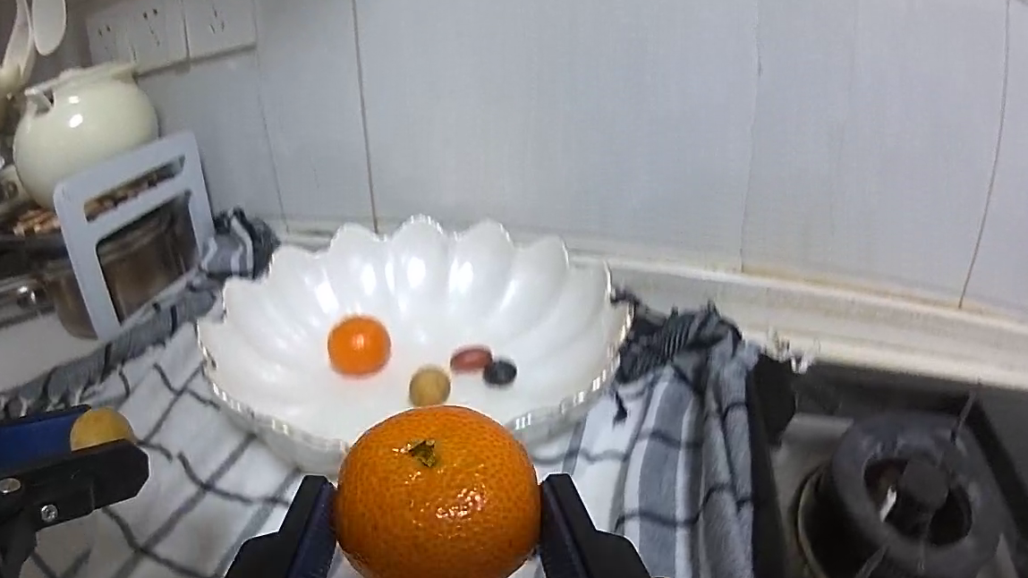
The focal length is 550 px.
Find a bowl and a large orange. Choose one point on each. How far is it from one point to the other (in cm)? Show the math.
Bowl: at (539, 307), depth ≈ 42.5 cm
Large orange: at (439, 505), depth ≈ 10.2 cm
Offset across the image ≈ 9.8 cm
Depth offset = 42.5 − 10.2 = 32.3 cm
Total distance = √(offset across the image² + depth offset²) = √(9.8² + 32.3²) = 33.8 cm
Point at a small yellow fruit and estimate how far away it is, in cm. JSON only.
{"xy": [97, 428], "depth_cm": 14.5}
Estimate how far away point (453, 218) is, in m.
0.492
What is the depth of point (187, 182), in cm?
49.9
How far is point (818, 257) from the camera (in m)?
0.392
